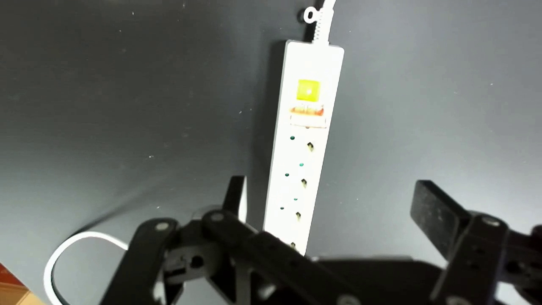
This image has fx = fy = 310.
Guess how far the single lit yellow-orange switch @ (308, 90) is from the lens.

28.2 centimetres

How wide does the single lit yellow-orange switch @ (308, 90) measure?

2.0 centimetres

